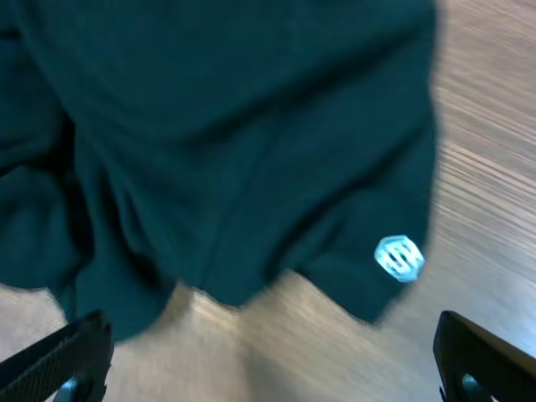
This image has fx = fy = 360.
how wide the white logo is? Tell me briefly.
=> It measures about 0.022 metres.
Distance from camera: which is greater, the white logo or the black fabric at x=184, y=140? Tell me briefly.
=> The more distant is the white logo.
